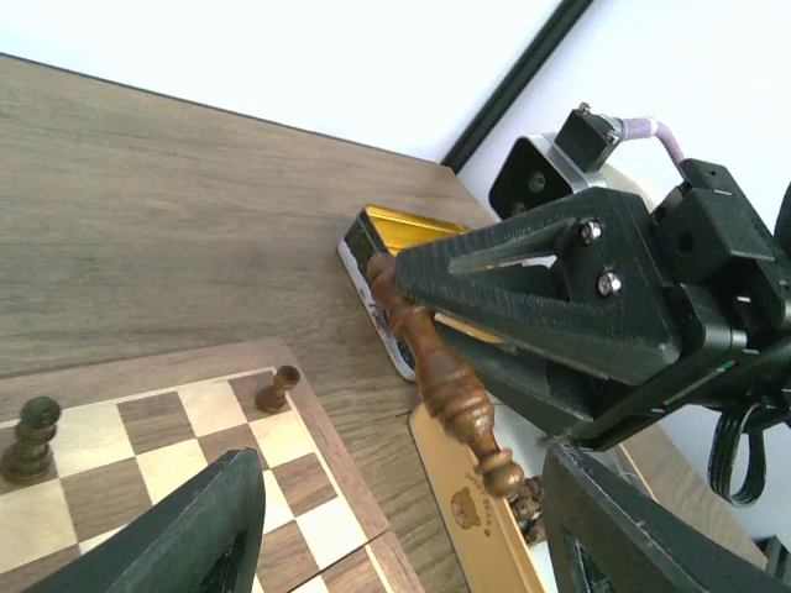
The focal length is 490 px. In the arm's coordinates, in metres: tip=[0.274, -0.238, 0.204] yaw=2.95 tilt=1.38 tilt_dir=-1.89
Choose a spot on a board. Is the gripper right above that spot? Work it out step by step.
Board: pixel (143, 423)
Going straight down, the gripper lands: below the picture
Offset right in the picture ~ -0.048 m
Offset up in the picture ~ 0.100 m
Picture right, in the arm's axes = (cos(yaw), sin(yaw)) = (cos(2.95), sin(2.95)) = (-0.982, 0.190)
Picture up, in the arm's axes = (-sin(yaw), cos(yaw)) = (-0.190, -0.982)
Move = offset right * picture right + offset up * picture up = -0.048 * (-0.982, 0.190) + 0.100 * (-0.190, -0.982) = (0.028, -0.107) m
New position = tip + move = (0.274, -0.238) + (0.028, -0.107) = (0.302, -0.345) m
Length of the move = sqrt(0.028**2 + (-0.107)**2) = 0.111 m
Lined up (within 0.02 m)? 0.111 >= 0.02, so no
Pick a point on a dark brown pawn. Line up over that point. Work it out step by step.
Dark brown pawn: pixel (270, 398)
Going straight down, the gripper lands: below the picture
Offset right in the picture ~ 0.009 m
Offset up in the picture ~ 0.134 m
Picture right, in the arm's axes = (cos(yaw), sin(yaw)) = (cos(2.95), sin(2.95)) = (-0.982, 0.190)
Picture up, in the arm's axes = (-sin(yaw), cos(yaw)) = (-0.190, -0.982)
Move = offset right * picture right + offset up * picture up = 0.009 * (-0.982, 0.190) + 0.134 * (-0.190, -0.982) = (-0.034, -0.130) m
New position = tip + move = (0.274, -0.238) + (-0.034, -0.130) = (0.240, -0.368) m
Length of the move = sqrt((-0.034)**2 + (-0.130)**2) = 0.134 m
Lined up before the move (within 0.02 m)? 0.134 >= 0.02, so no
